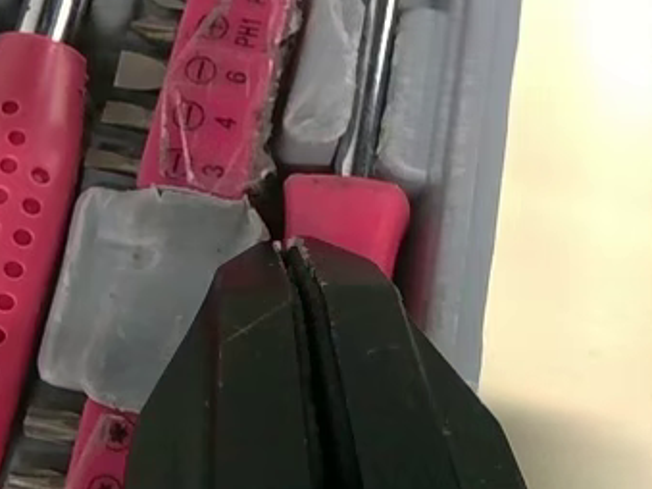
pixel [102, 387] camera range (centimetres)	10
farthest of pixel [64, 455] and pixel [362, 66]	pixel [362, 66]
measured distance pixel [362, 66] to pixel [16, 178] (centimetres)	6
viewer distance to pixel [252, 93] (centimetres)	11
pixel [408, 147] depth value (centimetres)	12
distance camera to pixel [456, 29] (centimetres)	13
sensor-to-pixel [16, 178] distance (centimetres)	10
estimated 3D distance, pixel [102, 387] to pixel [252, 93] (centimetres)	5
